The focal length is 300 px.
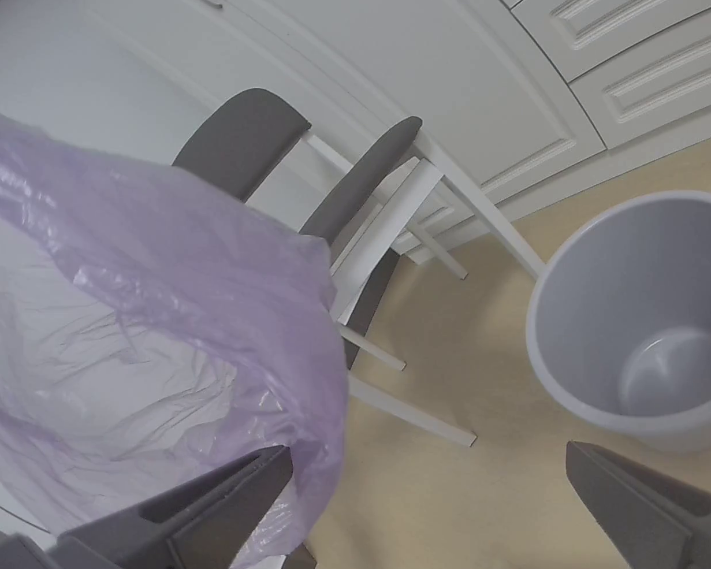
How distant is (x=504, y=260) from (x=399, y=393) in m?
0.462

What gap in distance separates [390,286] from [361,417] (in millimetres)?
603

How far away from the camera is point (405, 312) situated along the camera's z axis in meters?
1.037

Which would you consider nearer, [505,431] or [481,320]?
[505,431]

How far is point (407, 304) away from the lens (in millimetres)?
1068

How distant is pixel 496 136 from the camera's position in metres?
0.610

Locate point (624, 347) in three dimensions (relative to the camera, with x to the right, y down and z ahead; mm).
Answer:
(354, 83, 292)

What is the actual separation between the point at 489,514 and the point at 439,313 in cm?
56.8

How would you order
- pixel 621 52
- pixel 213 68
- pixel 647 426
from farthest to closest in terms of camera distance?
1. pixel 213 68
2. pixel 621 52
3. pixel 647 426

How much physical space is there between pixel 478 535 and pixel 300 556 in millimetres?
549

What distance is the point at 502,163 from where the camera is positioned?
2.161 ft

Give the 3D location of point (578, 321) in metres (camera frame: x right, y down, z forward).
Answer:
(0.247, 0.040, 0.273)

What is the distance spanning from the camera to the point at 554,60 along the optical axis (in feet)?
1.350

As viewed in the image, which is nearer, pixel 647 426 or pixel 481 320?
pixel 647 426

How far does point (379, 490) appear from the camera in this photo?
62.2 cm

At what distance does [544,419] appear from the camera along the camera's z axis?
38.9 centimetres

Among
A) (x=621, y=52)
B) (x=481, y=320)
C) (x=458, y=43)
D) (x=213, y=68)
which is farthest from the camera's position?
(x=213, y=68)

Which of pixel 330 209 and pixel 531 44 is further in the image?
pixel 531 44

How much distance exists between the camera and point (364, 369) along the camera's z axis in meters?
1.059

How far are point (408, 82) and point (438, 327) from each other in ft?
2.076

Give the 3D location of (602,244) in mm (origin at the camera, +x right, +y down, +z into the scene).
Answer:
(258, -47, 248)

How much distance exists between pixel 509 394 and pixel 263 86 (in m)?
0.995

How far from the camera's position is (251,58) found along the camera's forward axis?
0.716 meters
